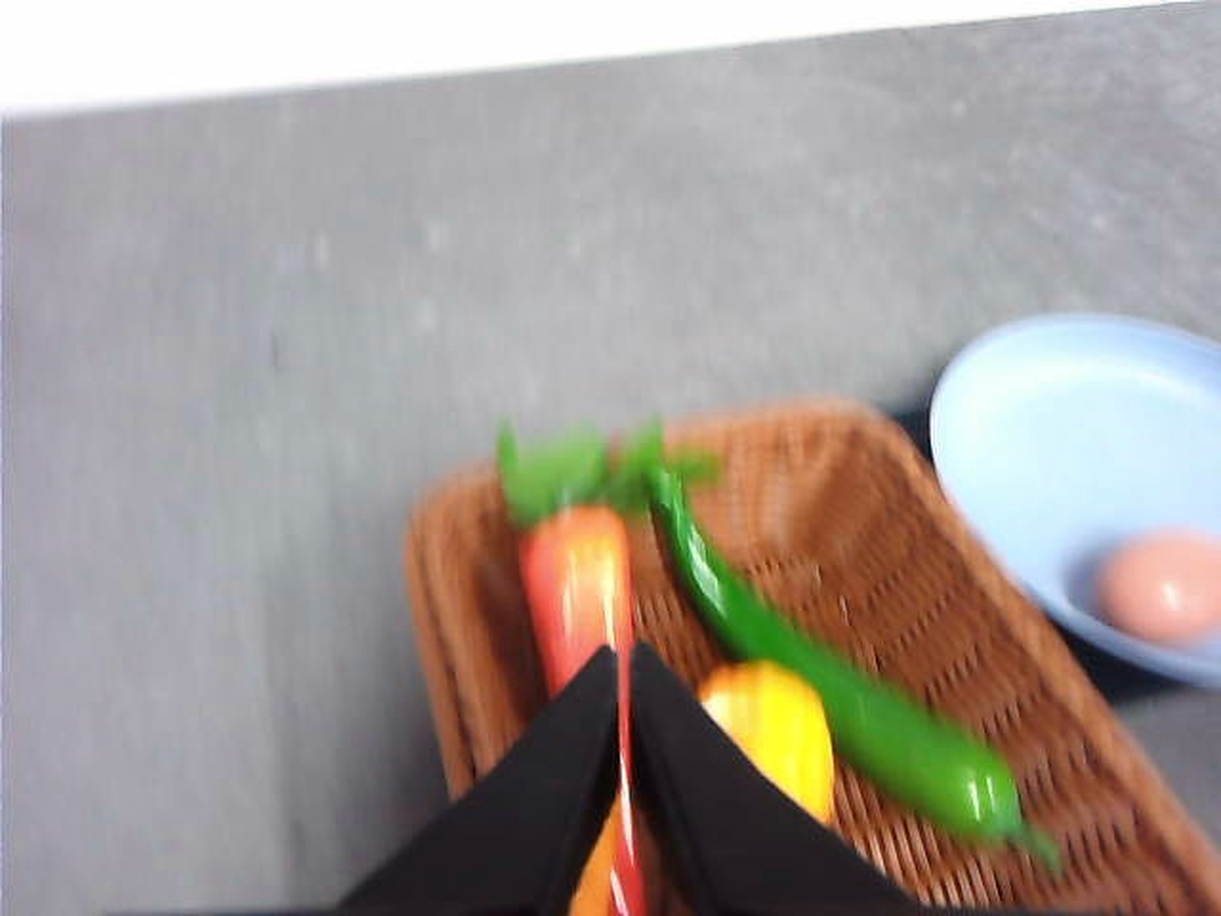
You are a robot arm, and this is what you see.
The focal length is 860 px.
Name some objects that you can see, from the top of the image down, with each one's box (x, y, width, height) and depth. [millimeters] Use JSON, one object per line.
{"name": "light blue plate", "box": [931, 315, 290, 372], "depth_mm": 427}
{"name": "brown tray", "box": [406, 403, 815, 513], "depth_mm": 363}
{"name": "red carrot", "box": [500, 433, 145, 483], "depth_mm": 291}
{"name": "green chili pepper", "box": [647, 466, 412, 404], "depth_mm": 281}
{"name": "pink round object", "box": [1097, 531, 124, 112], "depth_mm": 336}
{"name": "yellow vegetable", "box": [698, 662, 136, 160], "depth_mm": 271}

